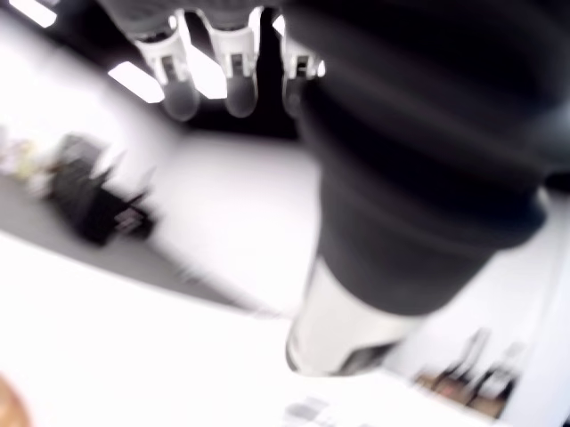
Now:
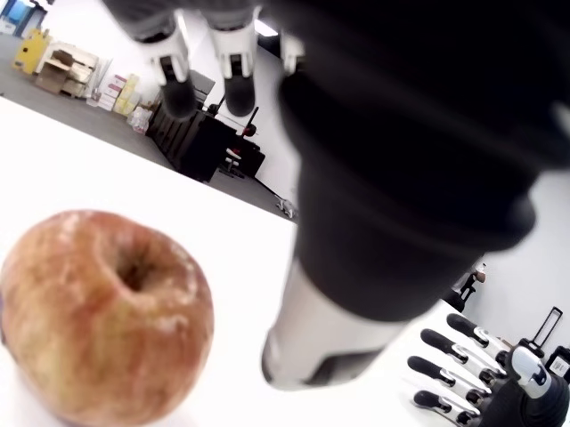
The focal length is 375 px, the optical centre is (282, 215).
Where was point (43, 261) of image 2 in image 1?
out of view
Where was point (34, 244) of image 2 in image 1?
out of view
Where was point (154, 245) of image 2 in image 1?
out of view
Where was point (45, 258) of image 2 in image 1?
out of view
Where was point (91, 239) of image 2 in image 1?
out of view
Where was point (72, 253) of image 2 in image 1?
out of view
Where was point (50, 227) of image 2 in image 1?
out of view
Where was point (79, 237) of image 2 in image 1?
out of view
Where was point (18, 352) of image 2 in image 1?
out of view
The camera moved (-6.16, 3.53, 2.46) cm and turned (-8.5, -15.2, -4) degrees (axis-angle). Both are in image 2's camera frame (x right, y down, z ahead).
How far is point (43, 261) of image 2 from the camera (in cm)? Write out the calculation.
Match in image 1: out of view, so can't triangulate
Depth ~ 7.5 cm
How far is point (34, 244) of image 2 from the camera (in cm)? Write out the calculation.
Match in image 1: out of view, so can't triangulate
Depth ~ 7.8 cm
